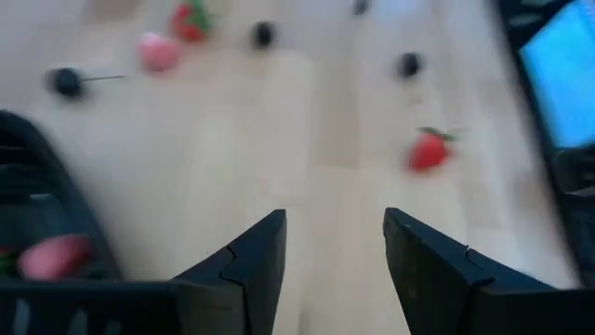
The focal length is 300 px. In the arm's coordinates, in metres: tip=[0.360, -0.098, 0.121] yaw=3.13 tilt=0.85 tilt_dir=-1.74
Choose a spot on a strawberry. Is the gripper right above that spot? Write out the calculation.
Strawberry: pixel (430, 153)
Where the gripper would land: (284, 277)
Gap right in the picture ≈ 0.124 m
Gap up in the picture ≈ 0.102 m
Picture right, in the arm's axes = (cos(yaw), sin(yaw)) = (cos(3.13), sin(3.13)) = (-1.000, 0.012)
Picture up, in the arm's axes = (-sin(yaw), cos(yaw)) = (-0.012, -1.000)
Move = gap right × picture right + gap up × picture up = 0.124 × (-1.000, 0.012) + 0.102 × (-0.012, -1.000) = (-0.125, -0.101) m
Goal = tip + move = (0.360, -0.098) + (-0.125, -0.101) = (0.235, -0.199) m
Distance to move = √((-0.125)² + (-0.101)²) = 0.161 m
Lined up (within 0.02 m)? 0.161 ≥ 0.02, so no
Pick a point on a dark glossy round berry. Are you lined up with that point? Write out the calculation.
Dark glossy round berry: pixel (263, 32)
Where the gripper would land: (284, 277)
Gap right in the picture ≈ -0.030 m
Gap up in the picture ≈ 0.230 m
Picture right, in the arm's axes = (cos(yaw), sin(yaw)) = (cos(3.13), sin(3.13)) = (-1.000, 0.012)
Picture up, in the arm's axes = (-sin(yaw), cos(yaw)) = (-0.012, -1.000)
Move = gap right × picture right + gap up × picture up = -0.030 × (-1.000, 0.012) + 0.230 × (-0.012, -1.000) = (0.027, -0.230) m
Goal = tip + move = (0.360, -0.098) + (0.027, -0.230) = (0.387, -0.328) m
Distance to move = √(0.027² + (-0.230)²) = 0.232 m
Lined up (within 0.02 m)? 0.232 ≥ 0.02, so no
